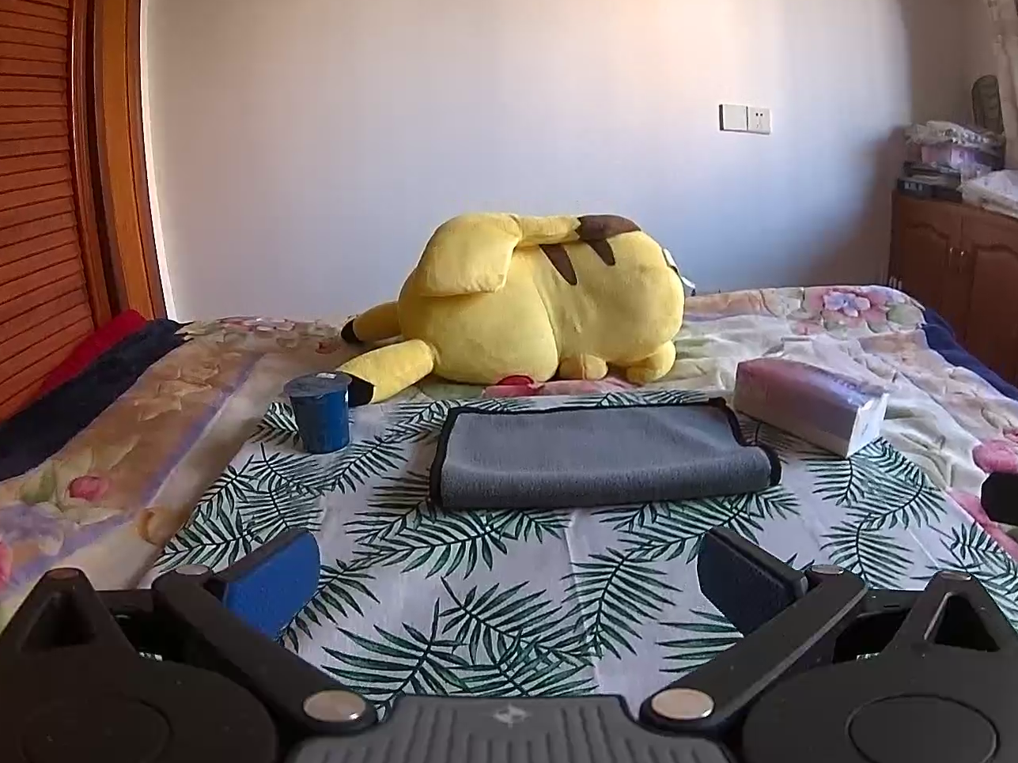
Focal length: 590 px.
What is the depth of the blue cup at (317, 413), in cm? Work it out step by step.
Actual size ≈ 7.7 cm
Opposite edges: (317, 373), (317, 453)
Size in the image = 453 - 373 = 80 px
Depth = focal length × actual size / size in the image = 590 × 7.7 / 80 = 56.8 cm
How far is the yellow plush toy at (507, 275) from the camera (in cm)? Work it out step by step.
Actual size ≈ 20.7 cm
Opposite edges: (503, 214), (515, 374)
Size in the image = √((515 - 503)² + (374 - 214)²) = 160 px
Depth = focal length × actual size / size in the image = 590 × 20.7 / 160 = 76.3 cm
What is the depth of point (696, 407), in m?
0.59
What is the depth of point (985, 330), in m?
1.23
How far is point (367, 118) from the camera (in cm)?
153.8
